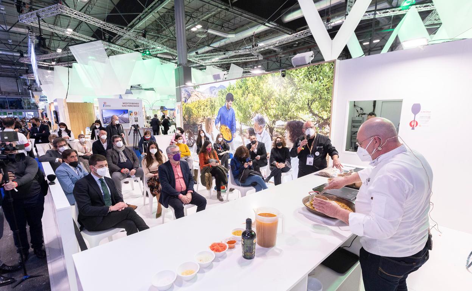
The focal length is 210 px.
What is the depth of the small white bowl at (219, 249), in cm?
117.2
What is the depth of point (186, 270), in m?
1.056
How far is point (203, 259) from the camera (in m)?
1.146
